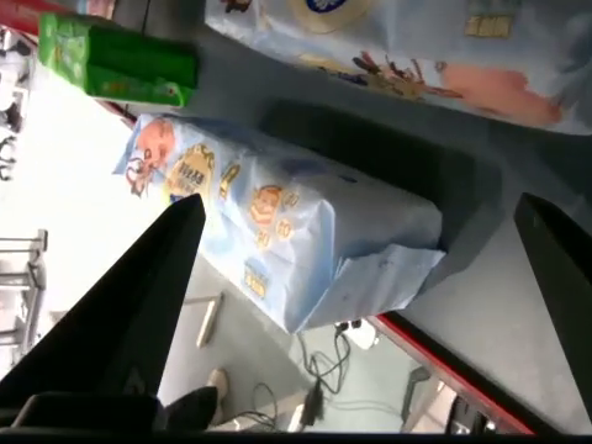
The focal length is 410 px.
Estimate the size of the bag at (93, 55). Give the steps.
Real span ≈ 17.9 cm
Edges: (40, 38), (193, 89)
Apparent span = √((193 − 40)² + (89 − 38)²) = 161 px
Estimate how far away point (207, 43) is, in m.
0.431
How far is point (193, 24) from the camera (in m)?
0.452
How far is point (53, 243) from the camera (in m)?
3.166
